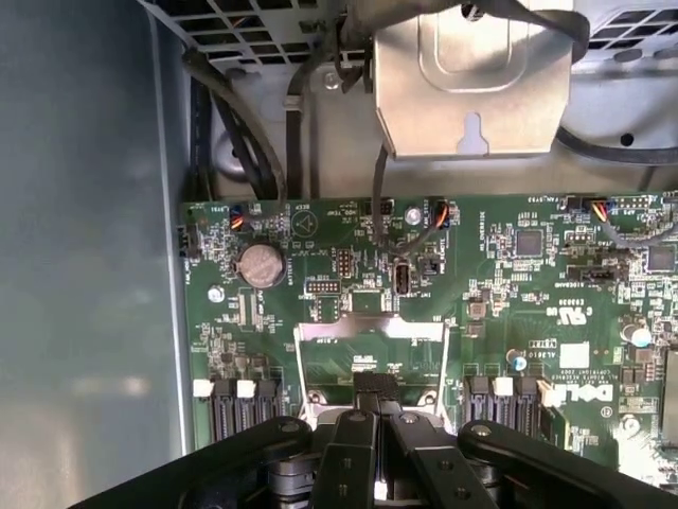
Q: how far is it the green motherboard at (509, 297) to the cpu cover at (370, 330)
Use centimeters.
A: 7 cm.
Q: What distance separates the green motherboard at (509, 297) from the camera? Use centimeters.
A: 19 cm.
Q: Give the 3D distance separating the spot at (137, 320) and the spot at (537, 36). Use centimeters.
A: 17 cm.
